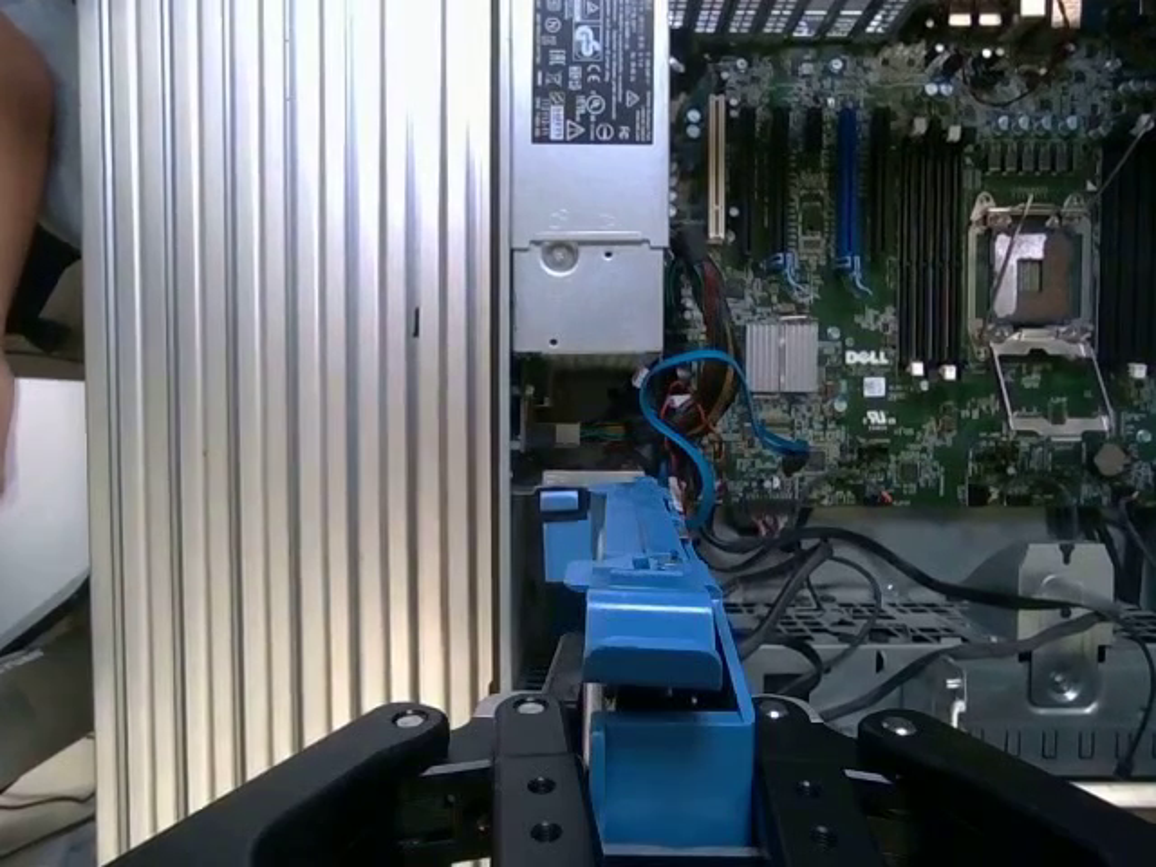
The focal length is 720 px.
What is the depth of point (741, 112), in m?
0.43
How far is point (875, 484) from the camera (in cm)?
44.6
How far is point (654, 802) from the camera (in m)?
0.11
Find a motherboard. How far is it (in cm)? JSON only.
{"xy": [925, 212], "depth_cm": 43.7}
